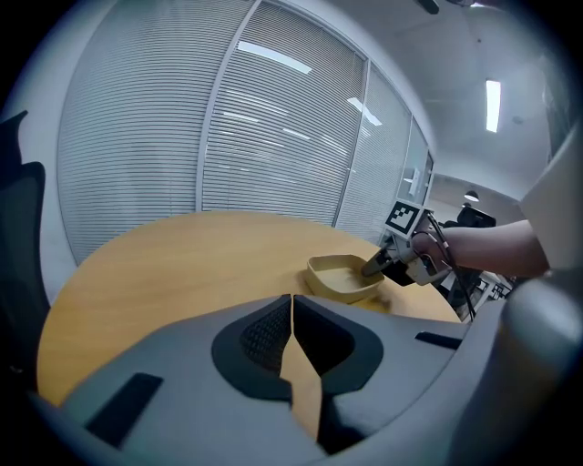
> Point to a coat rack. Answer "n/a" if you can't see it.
n/a
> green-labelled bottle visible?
no
